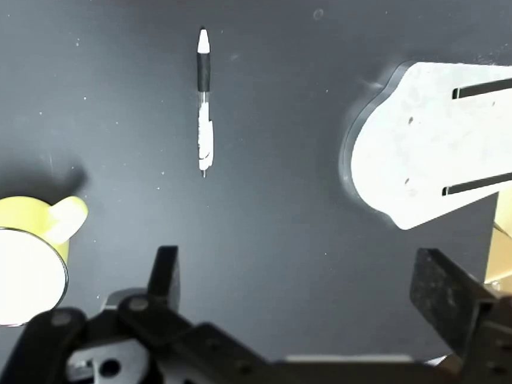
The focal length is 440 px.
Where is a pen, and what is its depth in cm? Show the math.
Position in the image: (203, 48)
Edges: (204, 28), (205, 173)
Size in pixels = sqrt((205 - 204)**2 + (173 - 28)**2) = 145 px
True size ~ 13.7 cm
Depth = focal length * true size / size in pixels = 440 * 13.7 / 145 = 41.6 cm
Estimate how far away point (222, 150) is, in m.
0.446
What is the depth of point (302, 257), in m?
0.523
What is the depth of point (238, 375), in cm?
8.3
